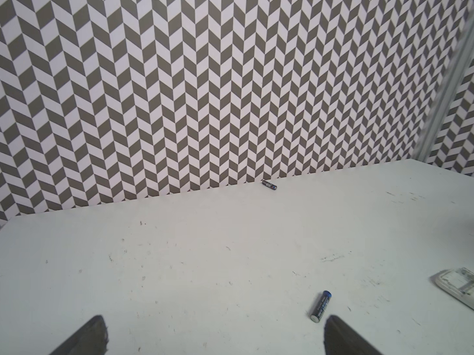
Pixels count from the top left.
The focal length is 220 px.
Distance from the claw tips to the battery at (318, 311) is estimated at 20.8 cm.
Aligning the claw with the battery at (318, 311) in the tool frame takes 12.2 cm to the right and 12.8 cm down.
